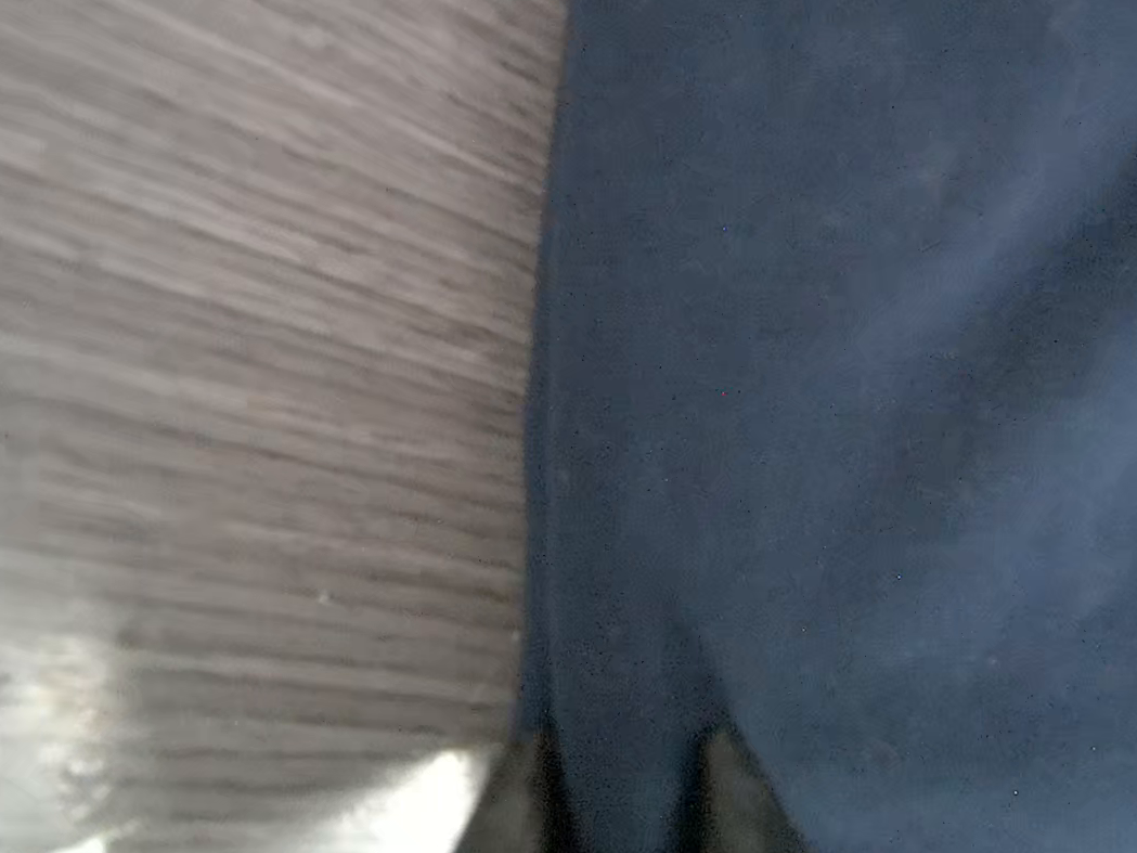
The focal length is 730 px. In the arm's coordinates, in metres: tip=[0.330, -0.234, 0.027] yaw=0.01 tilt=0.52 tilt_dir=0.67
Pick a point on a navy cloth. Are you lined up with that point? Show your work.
Navy cloth: pixel (1088, 235)
Where the gripper would land: (607, 784)
Offset right in the picture ≈ 0.065 m
Offset up in the picture ≈ 0.065 m
Picture right, in the arm's axes = (cos(yaw), sin(yaw)) = (cos(0.01), sin(0.01)) = (1.000, 0.010)
Picture up, in the arm's axes = (-sin(yaw), cos(yaw)) = (-0.010, 1.000)
Move = offset right × picture right + offset up × picture up = 0.065 × (1.000, 0.010) + 0.065 × (-0.010, 1.000) = (0.064, 0.066) m
Target = tip + move = (0.330, -0.234) + (0.064, 0.066) = (0.394, -0.168) m
Length of the move = √(0.064² + 0.066²) = 0.092 m
Lined up (within 0.02 m)? 0.092 ≥ 0.02, so no
